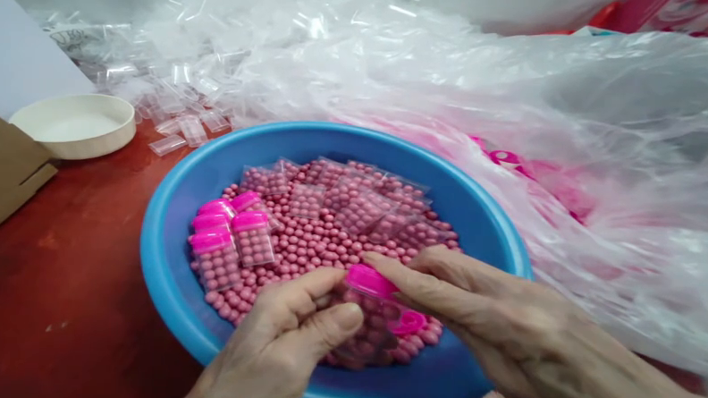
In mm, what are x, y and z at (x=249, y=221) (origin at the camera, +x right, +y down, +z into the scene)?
(-111, 34, 299)

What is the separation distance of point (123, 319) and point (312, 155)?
0.321 meters

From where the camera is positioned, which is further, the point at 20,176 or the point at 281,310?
the point at 20,176

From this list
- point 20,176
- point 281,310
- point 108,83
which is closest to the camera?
point 281,310

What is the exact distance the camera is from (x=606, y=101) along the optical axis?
0.379 m

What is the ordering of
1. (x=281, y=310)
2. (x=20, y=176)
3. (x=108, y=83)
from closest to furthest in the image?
1. (x=281, y=310)
2. (x=20, y=176)
3. (x=108, y=83)

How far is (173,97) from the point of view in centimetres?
41.6

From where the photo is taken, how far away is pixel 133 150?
0.373 metres

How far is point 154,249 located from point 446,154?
320 millimetres

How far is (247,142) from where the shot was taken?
306 mm

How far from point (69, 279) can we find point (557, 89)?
596 millimetres

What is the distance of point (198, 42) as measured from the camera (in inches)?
16.58

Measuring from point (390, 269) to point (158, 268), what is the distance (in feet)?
0.549

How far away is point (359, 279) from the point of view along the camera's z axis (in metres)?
0.188

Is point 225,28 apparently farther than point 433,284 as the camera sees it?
Yes

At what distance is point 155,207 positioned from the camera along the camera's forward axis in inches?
8.84

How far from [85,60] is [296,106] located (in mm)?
540

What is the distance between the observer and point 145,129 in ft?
1.330

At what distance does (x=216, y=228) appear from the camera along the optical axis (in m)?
0.279

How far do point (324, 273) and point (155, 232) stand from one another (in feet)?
0.491

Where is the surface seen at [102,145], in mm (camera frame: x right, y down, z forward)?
(-358, -94, 317)

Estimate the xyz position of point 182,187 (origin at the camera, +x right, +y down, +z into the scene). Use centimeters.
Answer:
(-17.3, -1.1, 25.9)
